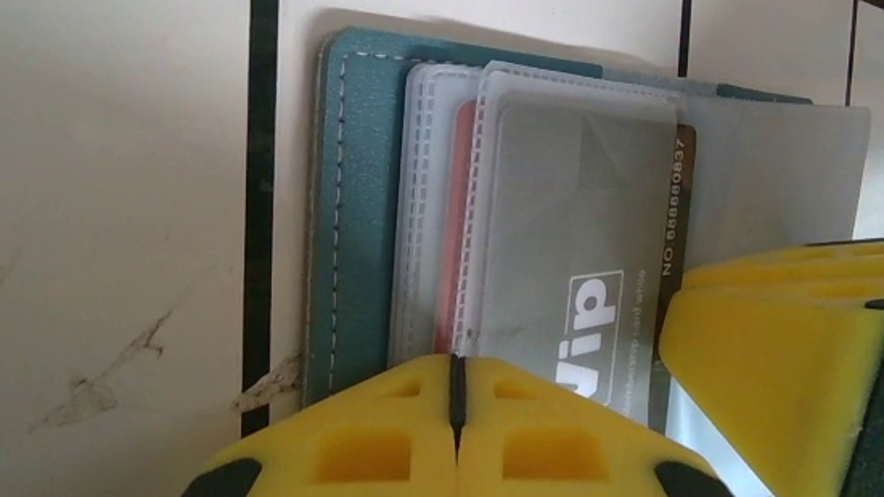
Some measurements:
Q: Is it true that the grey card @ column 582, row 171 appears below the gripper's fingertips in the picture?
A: No.
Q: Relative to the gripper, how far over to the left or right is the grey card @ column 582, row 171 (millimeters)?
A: Right by 20mm.
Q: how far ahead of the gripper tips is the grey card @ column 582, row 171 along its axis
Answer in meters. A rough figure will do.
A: Approx. 0.02m.
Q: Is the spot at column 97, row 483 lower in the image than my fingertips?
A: Yes.
